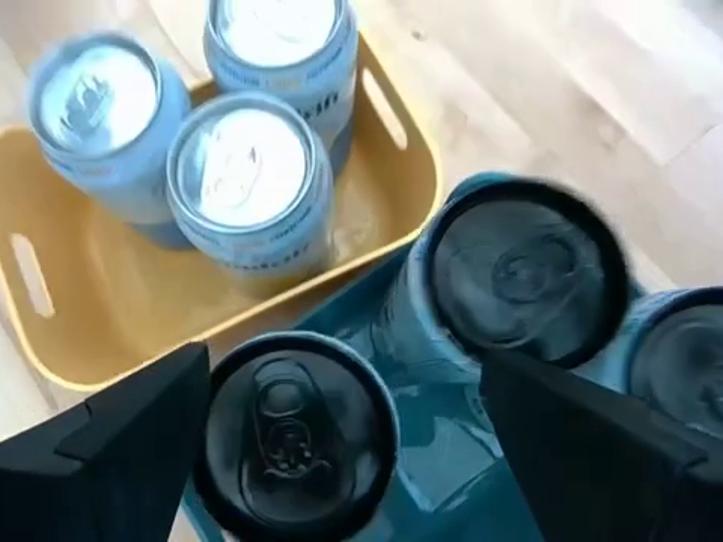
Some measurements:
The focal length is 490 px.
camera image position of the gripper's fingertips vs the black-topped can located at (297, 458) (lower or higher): higher
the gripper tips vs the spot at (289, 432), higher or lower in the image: higher
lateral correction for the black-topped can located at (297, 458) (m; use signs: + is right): -0.011
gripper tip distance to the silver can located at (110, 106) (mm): 145
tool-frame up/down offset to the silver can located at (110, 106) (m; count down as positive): -0.050
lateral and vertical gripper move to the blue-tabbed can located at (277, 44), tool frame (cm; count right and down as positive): [-2.0, -7.3]
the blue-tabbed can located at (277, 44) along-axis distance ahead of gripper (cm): 11.4
